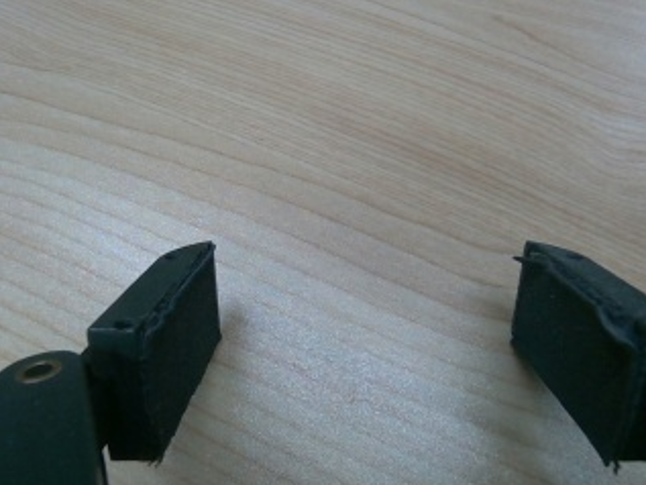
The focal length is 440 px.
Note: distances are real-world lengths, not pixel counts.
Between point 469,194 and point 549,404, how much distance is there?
2.23 inches

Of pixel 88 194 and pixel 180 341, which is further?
pixel 88 194

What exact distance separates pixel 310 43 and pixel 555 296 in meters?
0.121

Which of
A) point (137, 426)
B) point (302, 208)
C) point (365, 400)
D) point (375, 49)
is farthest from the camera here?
point (375, 49)

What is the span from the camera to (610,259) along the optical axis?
112 millimetres

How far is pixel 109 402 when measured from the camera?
0.201ft

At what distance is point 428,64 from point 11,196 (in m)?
0.135

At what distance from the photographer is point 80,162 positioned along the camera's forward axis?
130 mm

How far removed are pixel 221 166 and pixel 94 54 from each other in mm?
71

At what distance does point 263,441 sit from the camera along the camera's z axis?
0.094m

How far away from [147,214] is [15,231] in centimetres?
3.5

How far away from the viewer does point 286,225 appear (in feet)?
0.392

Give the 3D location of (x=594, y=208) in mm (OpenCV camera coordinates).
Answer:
(75, -9, 120)

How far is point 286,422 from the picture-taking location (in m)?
0.096

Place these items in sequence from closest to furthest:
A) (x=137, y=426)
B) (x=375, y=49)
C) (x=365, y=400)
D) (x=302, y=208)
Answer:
1. (x=137, y=426)
2. (x=365, y=400)
3. (x=302, y=208)
4. (x=375, y=49)

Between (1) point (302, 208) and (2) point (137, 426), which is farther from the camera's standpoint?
(1) point (302, 208)

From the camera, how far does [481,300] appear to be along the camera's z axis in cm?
10.8

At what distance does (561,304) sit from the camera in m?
0.074

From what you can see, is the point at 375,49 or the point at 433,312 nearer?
the point at 433,312

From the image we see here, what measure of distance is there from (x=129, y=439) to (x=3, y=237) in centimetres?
8.4

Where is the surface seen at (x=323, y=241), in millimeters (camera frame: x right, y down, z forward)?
(0, 0, 117)

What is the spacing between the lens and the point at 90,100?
5.62 inches

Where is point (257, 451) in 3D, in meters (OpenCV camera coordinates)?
(-0.014, 0.044, 0.093)
